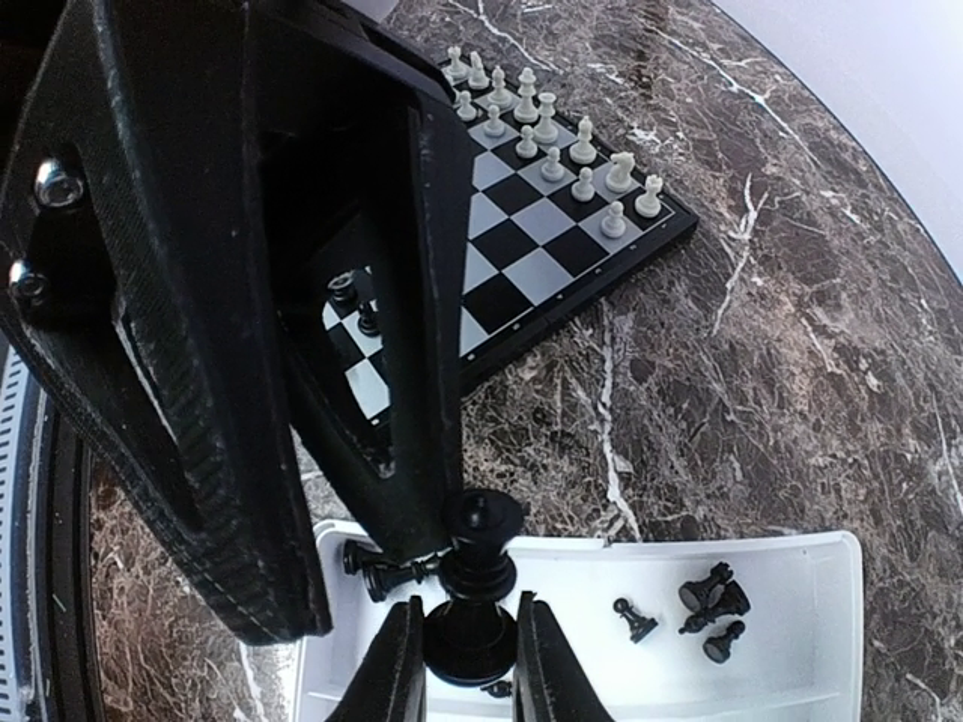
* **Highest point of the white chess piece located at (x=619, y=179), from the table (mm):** 44
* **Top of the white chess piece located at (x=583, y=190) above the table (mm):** 37
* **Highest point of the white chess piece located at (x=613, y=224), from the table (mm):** 37
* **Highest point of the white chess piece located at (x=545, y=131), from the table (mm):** 51
